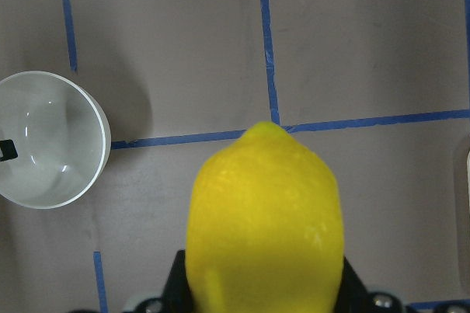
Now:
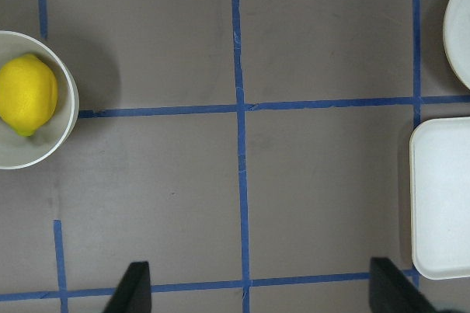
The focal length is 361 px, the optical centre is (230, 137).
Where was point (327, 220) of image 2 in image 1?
[376, 246]
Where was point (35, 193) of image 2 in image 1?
[74, 225]
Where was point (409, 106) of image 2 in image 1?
[465, 119]
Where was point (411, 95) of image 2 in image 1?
[467, 107]
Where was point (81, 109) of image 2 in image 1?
[114, 140]
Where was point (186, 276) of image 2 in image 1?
hidden
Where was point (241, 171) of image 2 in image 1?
hidden
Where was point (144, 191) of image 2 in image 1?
[181, 221]
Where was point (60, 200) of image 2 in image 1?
[98, 232]
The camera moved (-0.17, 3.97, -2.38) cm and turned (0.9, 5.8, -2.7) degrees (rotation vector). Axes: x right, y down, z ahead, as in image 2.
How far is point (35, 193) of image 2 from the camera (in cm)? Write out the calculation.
In image 1: (74, 225)
Lens distortion: small
Without the rotation = (74, 225) rotated by (-0.9, -5.8, 2.7) degrees = (23, 227)
Disparity in y = 227 - 193 = 34 px
Pixels from centre = 227 - 137 = 90 px
Depth = (focal length * move down - pixels from centre * move ahead) / disparity = (361 * 3.97 - 90 * (-2.38)) / 34 = (1433.17 - (-214.2)) / 34 = 1647.37 / 34 = 48.5 cm
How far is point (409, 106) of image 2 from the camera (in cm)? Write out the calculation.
In image 1: (465, 119)
Lens distortion: small
Without the rotation = (465, 119) rotated by (-0.9, -5.8, 2.7) degrees = (416, 135)
Disparity in y = 135 - 106 = 29 px
Pixels from centre = 135 - 137 = -2 px
Depth = (focal length * move down - pixels from centre * move ahead) / disparity = (361 * 3.97 - (-2) * (-2.38)) / 29 = (1433.17 - 4.76) / 29 = 1428.41 / 29 = 49.3 cm
